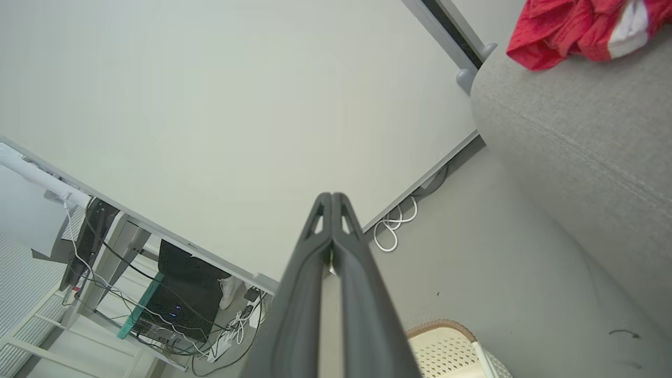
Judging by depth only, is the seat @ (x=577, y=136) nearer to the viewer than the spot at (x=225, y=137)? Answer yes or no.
Yes
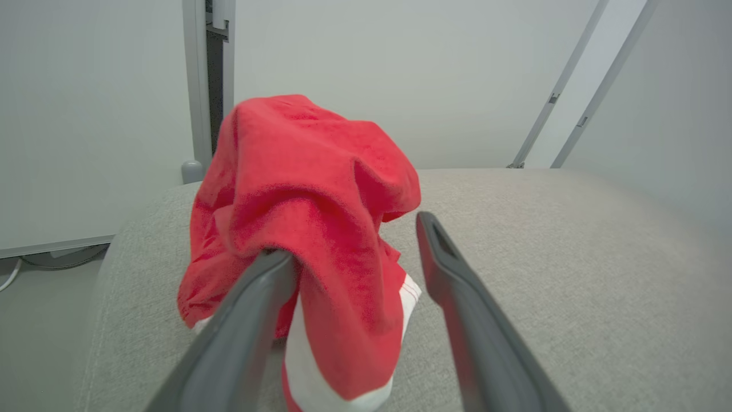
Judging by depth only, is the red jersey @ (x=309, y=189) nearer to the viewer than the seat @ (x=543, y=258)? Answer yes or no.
Yes
